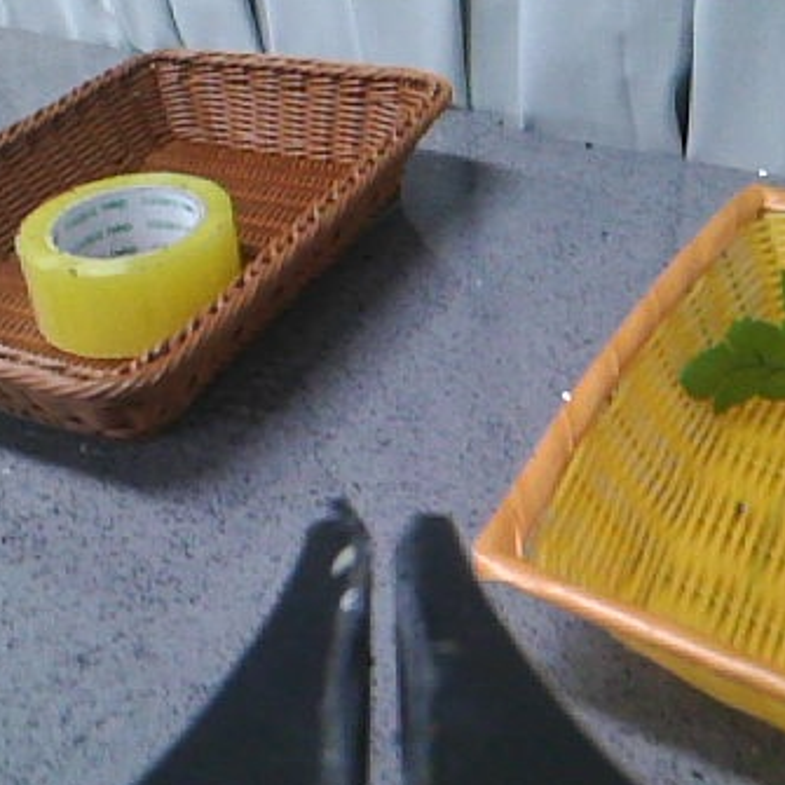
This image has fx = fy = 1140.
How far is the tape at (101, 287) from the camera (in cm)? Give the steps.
Physical span ≈ 10.5 cm
Edge pixels: (28, 289), (235, 238)
Apparent span = √((235 - 28)² + (289 - 238)²) = 213 px
Distance = focal length · physical span / apparent span = 1140 · 10.5 / 213 = 56.2 cm
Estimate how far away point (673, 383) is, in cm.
47.2
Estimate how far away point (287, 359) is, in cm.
58.2
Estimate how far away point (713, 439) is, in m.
0.482
